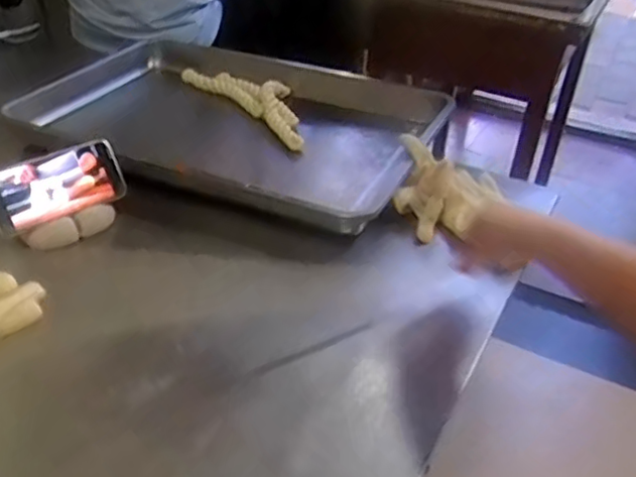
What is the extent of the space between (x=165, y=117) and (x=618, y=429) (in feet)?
3.88

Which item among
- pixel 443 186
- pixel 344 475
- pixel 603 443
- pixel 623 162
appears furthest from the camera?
pixel 623 162

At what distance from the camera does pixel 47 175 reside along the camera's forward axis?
0.77 metres

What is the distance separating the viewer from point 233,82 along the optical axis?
1121mm

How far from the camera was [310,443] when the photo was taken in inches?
21.75

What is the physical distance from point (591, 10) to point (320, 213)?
2.560ft

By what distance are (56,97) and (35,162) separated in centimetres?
42.3

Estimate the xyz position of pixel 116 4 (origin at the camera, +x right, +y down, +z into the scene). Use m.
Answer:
(-0.448, -0.520, 1.456)

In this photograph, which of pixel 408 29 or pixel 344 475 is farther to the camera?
pixel 408 29

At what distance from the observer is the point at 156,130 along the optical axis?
1525 mm

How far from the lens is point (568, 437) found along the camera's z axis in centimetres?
132.9

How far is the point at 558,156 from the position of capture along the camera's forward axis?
97.79 inches

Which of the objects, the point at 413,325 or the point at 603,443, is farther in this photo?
the point at 603,443

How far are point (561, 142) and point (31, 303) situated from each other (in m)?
2.24

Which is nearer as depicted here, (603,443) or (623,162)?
(603,443)

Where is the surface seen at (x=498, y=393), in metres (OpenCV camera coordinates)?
(0.374, 0.322, 1.371)

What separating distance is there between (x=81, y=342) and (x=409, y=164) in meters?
0.46

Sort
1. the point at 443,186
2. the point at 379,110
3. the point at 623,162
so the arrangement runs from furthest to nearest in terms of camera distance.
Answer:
the point at 623,162 → the point at 379,110 → the point at 443,186

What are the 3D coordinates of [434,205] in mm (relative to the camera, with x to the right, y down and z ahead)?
(145, -41, 821)

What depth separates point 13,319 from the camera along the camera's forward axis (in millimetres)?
638

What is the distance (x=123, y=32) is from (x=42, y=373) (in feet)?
3.44

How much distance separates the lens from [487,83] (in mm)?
1332

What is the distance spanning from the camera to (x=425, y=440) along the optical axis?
0.57 meters
